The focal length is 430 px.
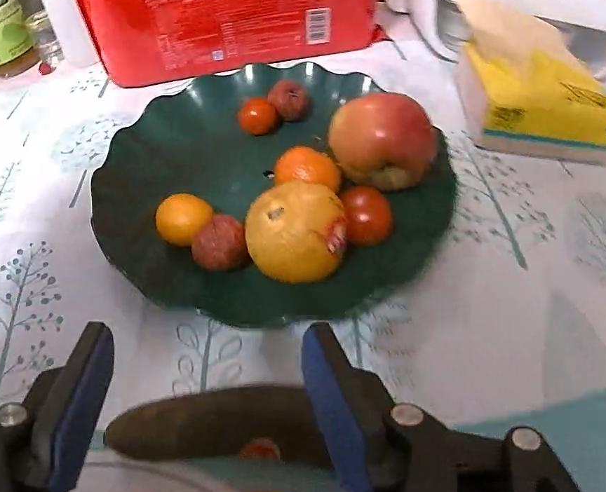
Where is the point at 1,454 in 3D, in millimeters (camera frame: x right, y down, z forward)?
(-51, 39, 56)

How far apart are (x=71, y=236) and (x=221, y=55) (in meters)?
0.22

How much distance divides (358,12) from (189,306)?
0.33m

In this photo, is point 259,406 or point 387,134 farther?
point 387,134

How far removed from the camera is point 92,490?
16.9cm

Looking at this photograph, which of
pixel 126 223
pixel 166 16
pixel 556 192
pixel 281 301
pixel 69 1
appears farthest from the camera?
pixel 69 1

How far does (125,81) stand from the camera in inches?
14.80

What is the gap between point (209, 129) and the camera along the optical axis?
0.33 metres

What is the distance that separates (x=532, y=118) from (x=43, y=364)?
1.218ft

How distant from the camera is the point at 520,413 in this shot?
19.4 cm

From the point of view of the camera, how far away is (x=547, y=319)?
0.23 metres

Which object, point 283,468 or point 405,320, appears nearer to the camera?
point 283,468

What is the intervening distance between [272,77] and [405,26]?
0.22 m

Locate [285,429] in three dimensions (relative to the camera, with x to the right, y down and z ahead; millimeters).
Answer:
(-4, 77, 168)

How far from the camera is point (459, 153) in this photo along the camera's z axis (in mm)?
311

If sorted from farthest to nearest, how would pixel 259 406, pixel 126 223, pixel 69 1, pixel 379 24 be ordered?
1. pixel 379 24
2. pixel 69 1
3. pixel 126 223
4. pixel 259 406

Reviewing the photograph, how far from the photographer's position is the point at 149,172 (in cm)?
29.0

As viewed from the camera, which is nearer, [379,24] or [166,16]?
[166,16]

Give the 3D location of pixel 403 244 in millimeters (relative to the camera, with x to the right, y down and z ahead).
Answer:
(58, 0, 242)

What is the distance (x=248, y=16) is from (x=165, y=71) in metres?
0.10

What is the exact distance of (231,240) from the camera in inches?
8.79

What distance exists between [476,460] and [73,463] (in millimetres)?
82

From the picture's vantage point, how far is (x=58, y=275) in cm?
24.7
